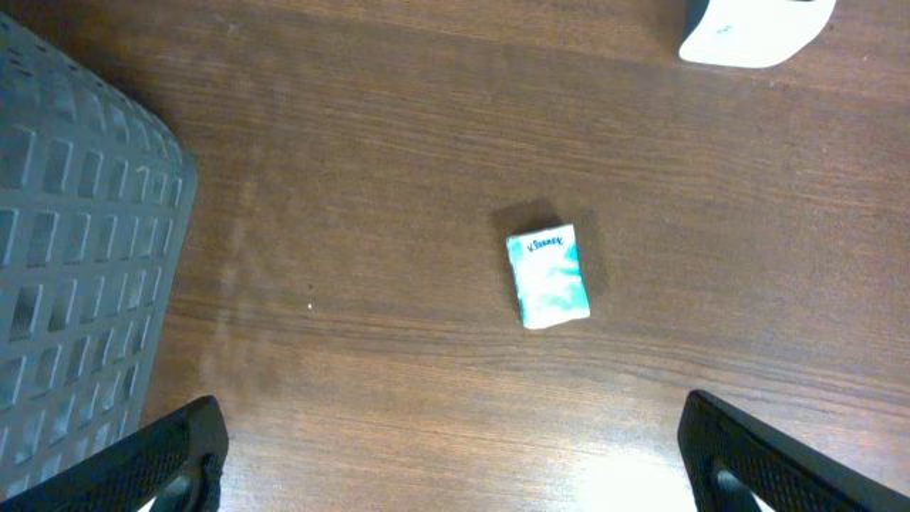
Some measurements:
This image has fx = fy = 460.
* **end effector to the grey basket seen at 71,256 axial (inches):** 5.8
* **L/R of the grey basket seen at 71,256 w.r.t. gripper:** left
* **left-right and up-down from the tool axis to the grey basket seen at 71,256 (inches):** left 8.1; down 1.4
